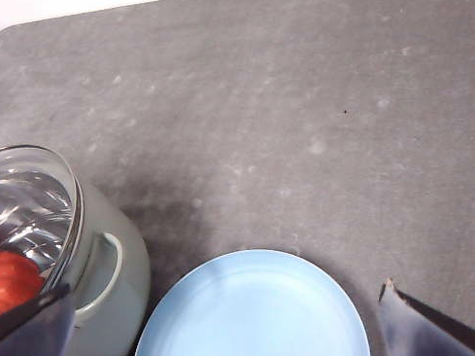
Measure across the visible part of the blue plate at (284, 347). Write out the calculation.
Physical size: about 19.5 cm
Endpoints: (137, 347), (368, 347)
Size in pixels = 368 - 137 = 231 px
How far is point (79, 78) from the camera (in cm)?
72.6
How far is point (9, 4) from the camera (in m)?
0.890
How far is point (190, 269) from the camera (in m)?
0.447
